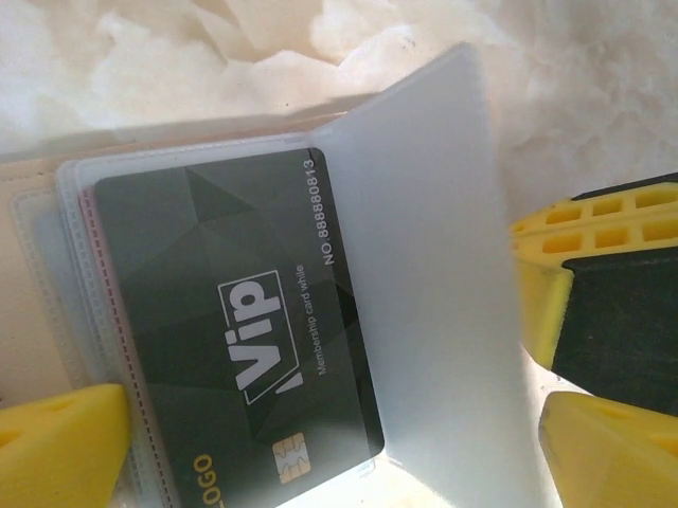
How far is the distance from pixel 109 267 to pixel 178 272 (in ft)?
0.048

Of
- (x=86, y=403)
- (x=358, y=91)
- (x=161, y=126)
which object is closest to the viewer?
(x=86, y=403)

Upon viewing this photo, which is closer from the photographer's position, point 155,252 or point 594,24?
point 155,252

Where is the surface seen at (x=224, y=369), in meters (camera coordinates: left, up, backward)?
(0.027, -0.028, -0.102)

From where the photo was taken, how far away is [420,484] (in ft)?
0.466

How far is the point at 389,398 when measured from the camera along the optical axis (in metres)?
0.120

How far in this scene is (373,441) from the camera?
0.124 meters

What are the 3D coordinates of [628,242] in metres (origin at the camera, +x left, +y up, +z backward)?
(-0.076, 0.004, -0.106)

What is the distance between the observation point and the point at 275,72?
117 mm

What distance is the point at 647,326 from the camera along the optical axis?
100 millimetres

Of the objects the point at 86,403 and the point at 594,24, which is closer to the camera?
the point at 86,403

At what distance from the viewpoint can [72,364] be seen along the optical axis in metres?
0.090

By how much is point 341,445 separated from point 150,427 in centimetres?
5.2

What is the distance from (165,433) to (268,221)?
0.184 ft

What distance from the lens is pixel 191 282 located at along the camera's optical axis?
99 mm

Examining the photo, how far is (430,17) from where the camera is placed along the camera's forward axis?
14.2cm

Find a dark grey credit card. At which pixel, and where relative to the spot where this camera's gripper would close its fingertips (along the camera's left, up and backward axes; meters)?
(234, 350), offset (0.025, 0.011, -0.010)

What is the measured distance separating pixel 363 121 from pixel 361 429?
86 mm
